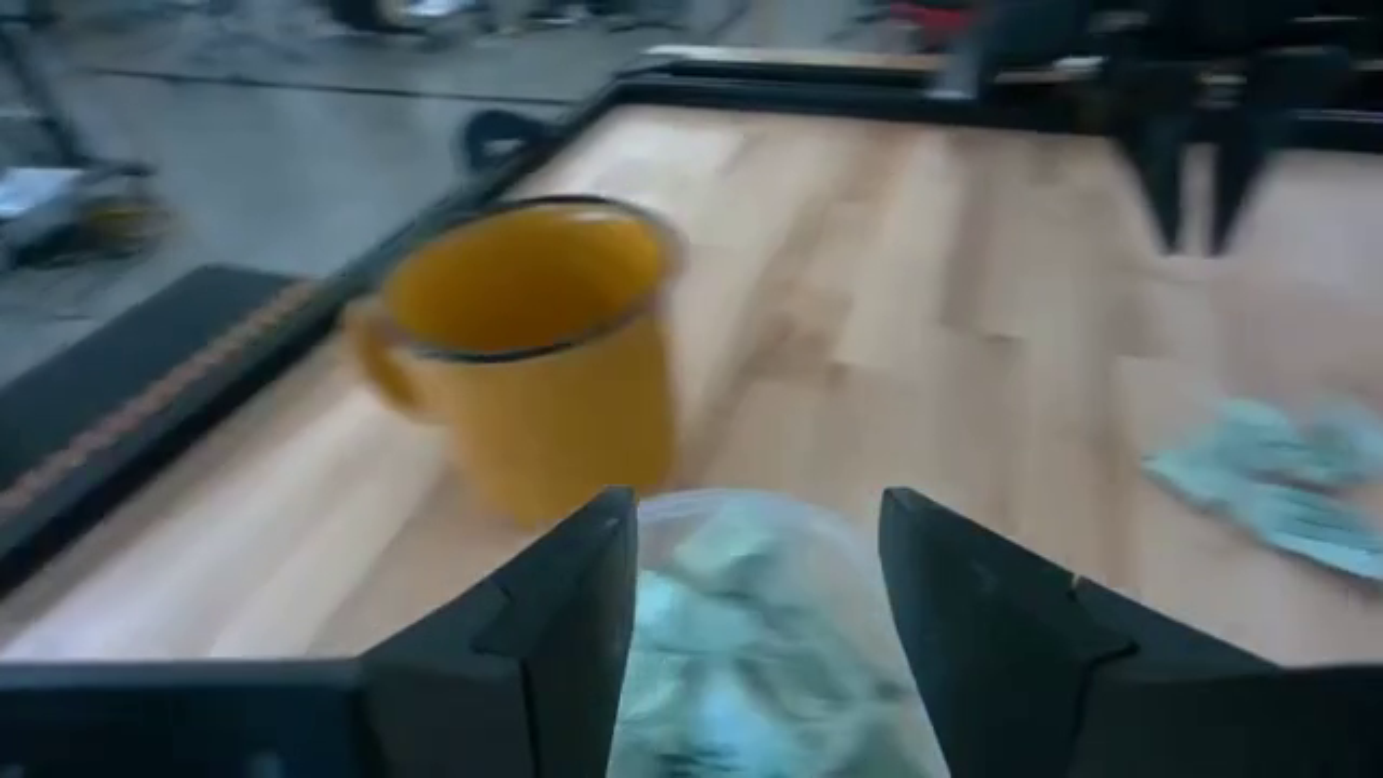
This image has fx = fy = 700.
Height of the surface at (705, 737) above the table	9 centimetres
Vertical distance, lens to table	22 centimetres
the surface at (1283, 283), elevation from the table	0 centimetres
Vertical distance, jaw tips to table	14 centimetres
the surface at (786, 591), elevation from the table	9 centimetres
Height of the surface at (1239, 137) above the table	10 centimetres
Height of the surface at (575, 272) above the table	7 centimetres
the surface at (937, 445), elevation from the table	0 centimetres
